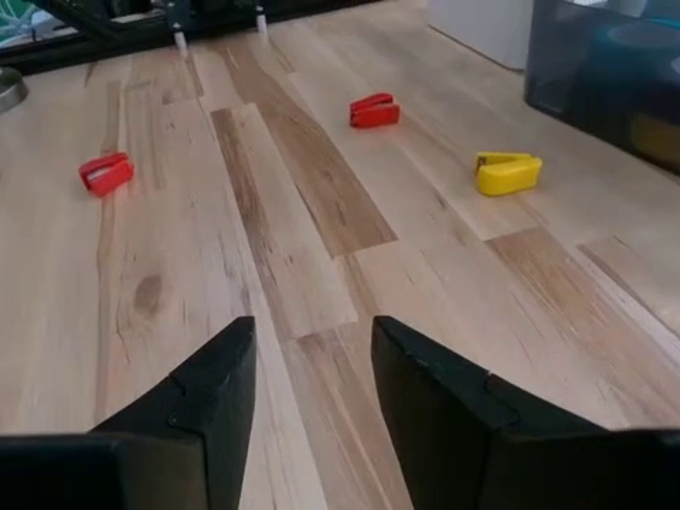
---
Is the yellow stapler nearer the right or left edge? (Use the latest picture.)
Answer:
right
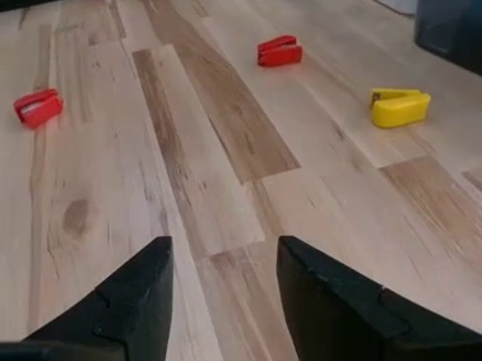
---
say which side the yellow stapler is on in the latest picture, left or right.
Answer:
right
